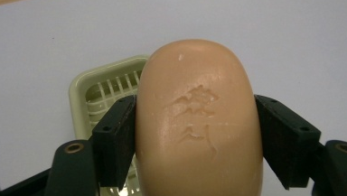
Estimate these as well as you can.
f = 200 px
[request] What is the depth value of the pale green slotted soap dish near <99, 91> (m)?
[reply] 0.189
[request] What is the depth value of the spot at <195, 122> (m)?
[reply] 0.076
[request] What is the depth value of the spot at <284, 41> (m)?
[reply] 0.237
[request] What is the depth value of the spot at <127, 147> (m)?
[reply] 0.079
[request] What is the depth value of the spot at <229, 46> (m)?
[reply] 0.234
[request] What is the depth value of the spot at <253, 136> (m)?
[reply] 0.079
